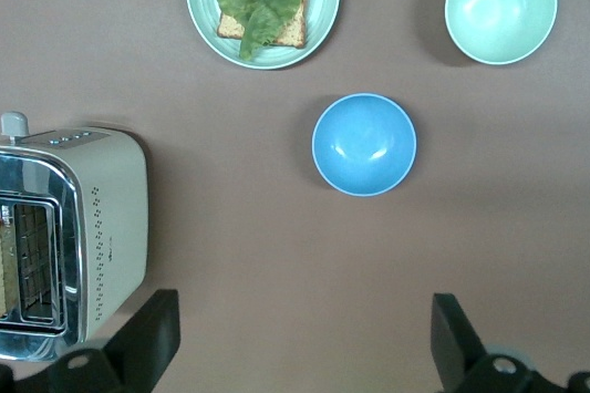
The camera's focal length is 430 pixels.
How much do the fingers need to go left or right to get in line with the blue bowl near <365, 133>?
5.5 cm to the right

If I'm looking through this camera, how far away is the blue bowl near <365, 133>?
60.0 cm

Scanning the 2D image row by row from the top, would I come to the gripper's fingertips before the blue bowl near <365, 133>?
no

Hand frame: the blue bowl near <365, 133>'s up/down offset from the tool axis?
5.3 cm up

